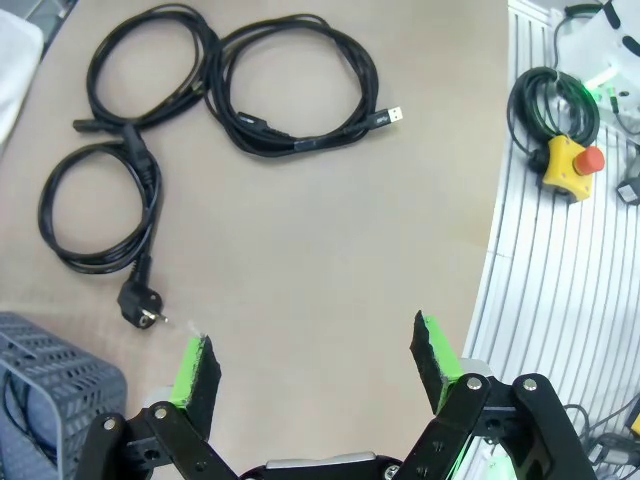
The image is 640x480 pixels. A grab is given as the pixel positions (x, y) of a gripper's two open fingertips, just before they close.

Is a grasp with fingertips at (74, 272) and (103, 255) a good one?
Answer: No

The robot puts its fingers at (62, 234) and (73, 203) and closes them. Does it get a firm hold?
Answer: No

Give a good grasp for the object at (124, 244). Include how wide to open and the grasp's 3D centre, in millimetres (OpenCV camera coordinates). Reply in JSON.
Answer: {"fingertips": [[85, 284], [92, 243]], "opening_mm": 42, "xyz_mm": [-237, 19, 318]}

